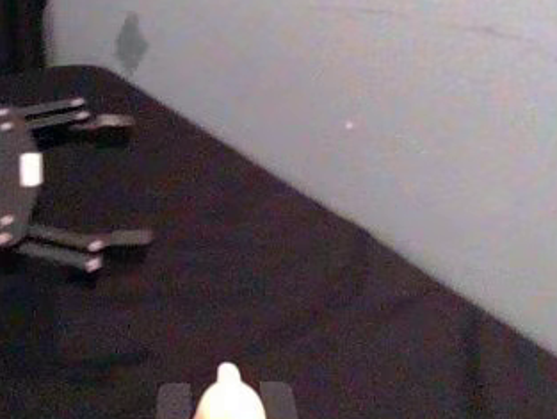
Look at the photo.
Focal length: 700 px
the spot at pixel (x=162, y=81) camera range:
735 mm
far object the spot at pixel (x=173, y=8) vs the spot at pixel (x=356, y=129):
The spot at pixel (x=173, y=8)
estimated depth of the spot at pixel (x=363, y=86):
528 mm
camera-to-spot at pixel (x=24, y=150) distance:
329 mm
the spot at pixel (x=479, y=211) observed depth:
483 mm
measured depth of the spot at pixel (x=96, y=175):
593 mm
